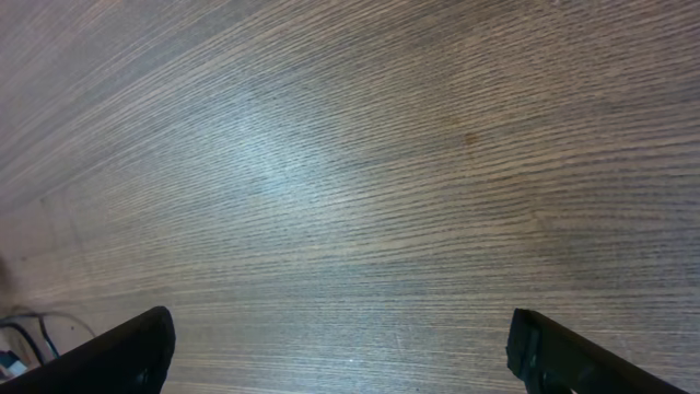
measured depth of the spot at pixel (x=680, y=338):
14.2 centimeters
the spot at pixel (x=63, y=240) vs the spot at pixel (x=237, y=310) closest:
the spot at pixel (x=237, y=310)
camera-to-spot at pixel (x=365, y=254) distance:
19.6 centimeters
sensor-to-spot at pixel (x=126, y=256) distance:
28.9 centimeters
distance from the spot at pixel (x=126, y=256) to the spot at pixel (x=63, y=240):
9.0 centimeters
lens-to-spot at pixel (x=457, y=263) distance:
17.5 centimeters
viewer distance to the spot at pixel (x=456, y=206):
17.1 centimeters
